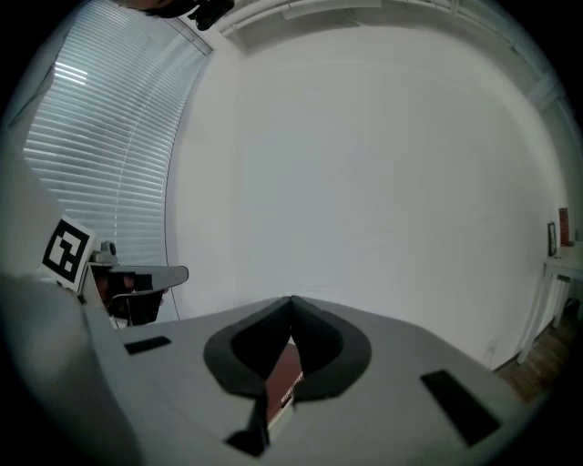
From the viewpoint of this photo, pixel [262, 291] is 566 millimetres away.
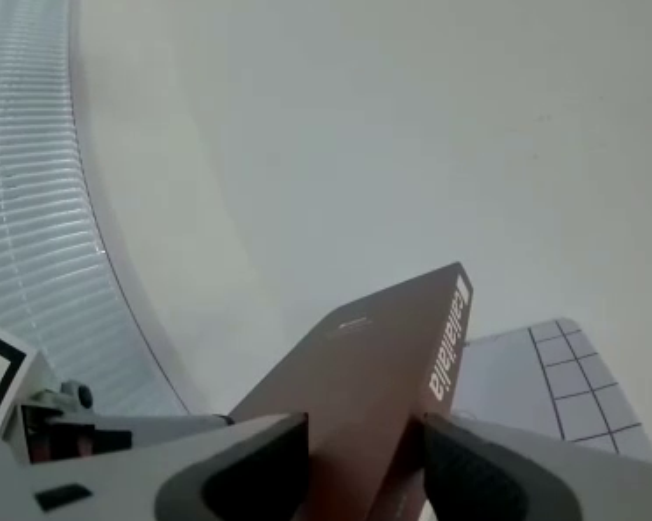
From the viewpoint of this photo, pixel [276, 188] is 564 millimetres away.
